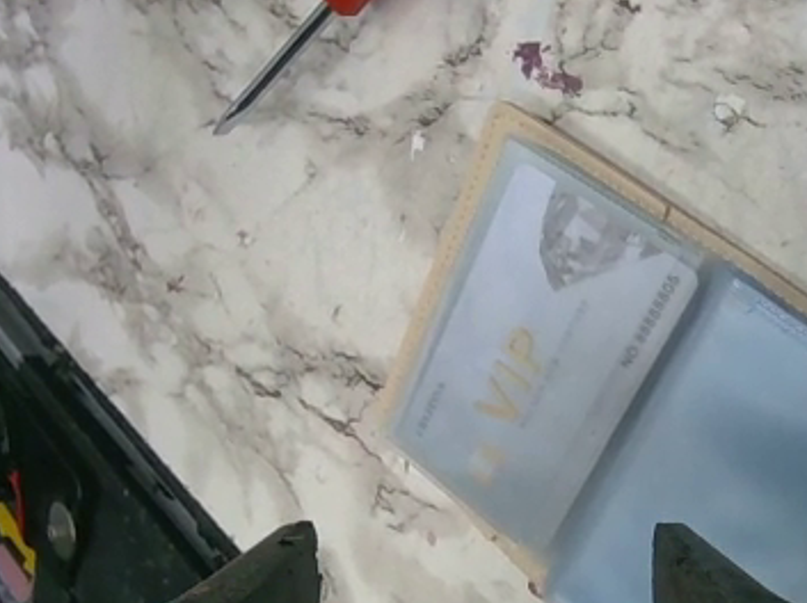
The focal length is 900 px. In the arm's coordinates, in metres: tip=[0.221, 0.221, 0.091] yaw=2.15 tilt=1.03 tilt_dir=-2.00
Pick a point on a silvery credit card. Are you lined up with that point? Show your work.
Silvery credit card: pixel (572, 293)
Going straight down, the gripper lands at: (697, 494)
Error right in the image ≈ -0.031 m
Error up in the image ≈ 0.046 m
Image right, in the arm's axes = (cos(yaw), sin(yaw)) = (cos(2.15), sin(2.15)) = (-0.547, 0.837)
Image up, in the arm's axes = (-sin(yaw), cos(yaw)) = (-0.837, -0.547)
Move = error right × image right + error up × image up = -0.031 × (-0.547, 0.837) + 0.046 × (-0.837, -0.547) = (-0.022, -0.051) m
Goal = tip + move = (0.221, 0.221) + (-0.022, -0.051) = (0.199, 0.170) m
Length of the move = √((-0.022)² + (-0.051)²) = 0.056 m
Lined up (within 0.02 m)? 0.056 ≥ 0.02, so no
